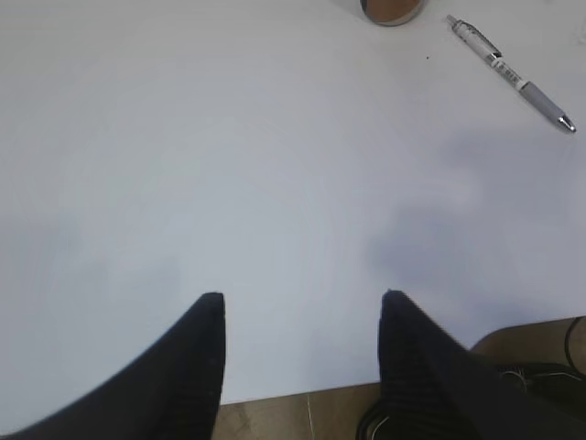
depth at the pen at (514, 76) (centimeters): 38.1
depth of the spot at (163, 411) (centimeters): 6.9
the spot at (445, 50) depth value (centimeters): 40.2
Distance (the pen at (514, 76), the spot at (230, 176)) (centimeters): 25.3
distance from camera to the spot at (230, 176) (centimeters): 38.3
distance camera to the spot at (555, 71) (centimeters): 38.7
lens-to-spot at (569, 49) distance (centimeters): 39.2
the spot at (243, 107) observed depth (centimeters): 40.2
